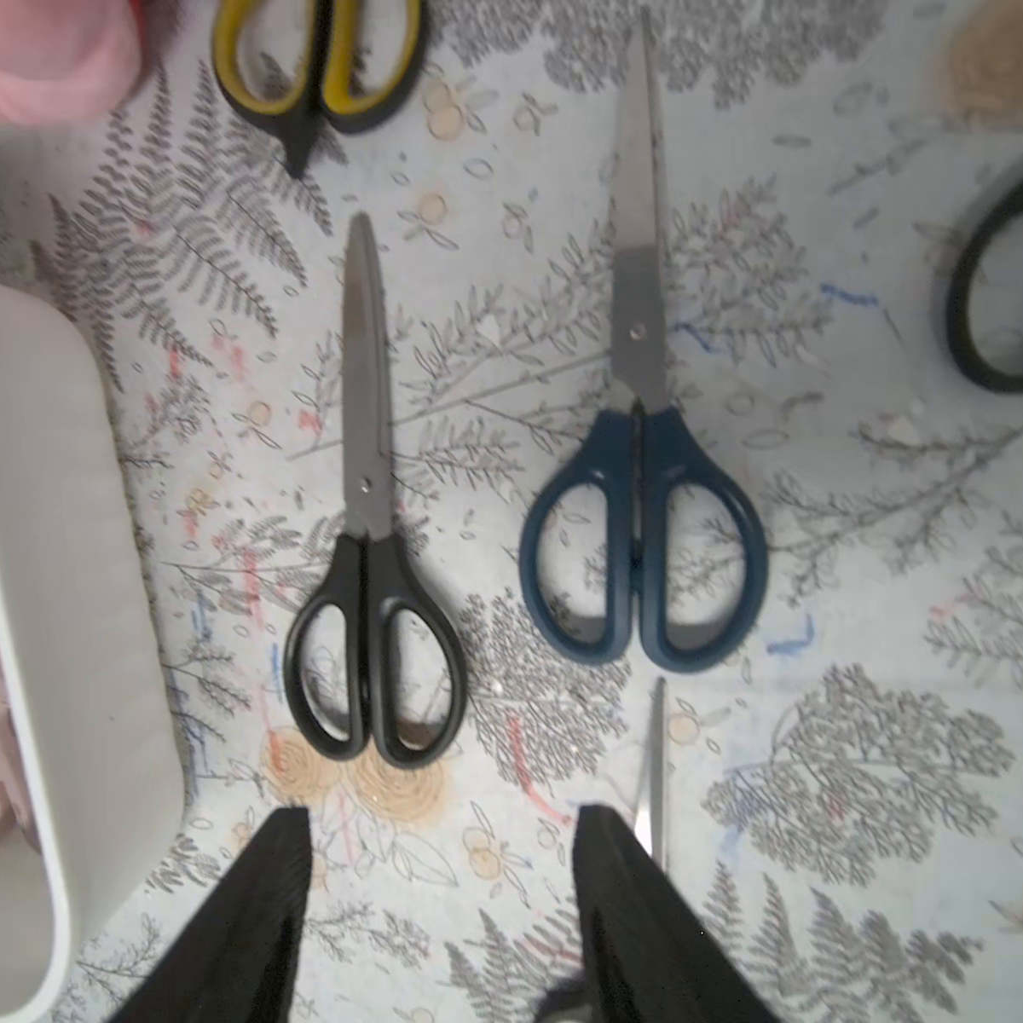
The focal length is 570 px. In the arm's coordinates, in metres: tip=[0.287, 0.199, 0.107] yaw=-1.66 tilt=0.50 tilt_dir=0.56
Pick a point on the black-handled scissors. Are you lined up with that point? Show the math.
Black-handled scissors: at (371, 531)
Where the gripper would land: (539, 658)
Gap right in the image ≈ -0.056 m
Gap up in the image ≈ 0.037 m
Image right, in the arm's axes = (cos(yaw), sin(yaw)) = (cos(-1.66), sin(-1.66)) = (-0.089, -0.996)
Image up, in the arm's axes = (-sin(yaw), cos(yaw)) = (0.996, -0.089)
Move = gap right · image right + gap up · image up = -0.056 · (-0.089, -0.996) + 0.037 · (0.996, -0.089) = (0.042, 0.052) m
New position = tip + move = (0.287, 0.199) + (0.042, 0.052) = (0.329, 0.251) m
Distance to move = √(0.042² + 0.052²) = 0.067 m
Lined up (within 0.02 m)? 0.067 ≥ 0.02, so no
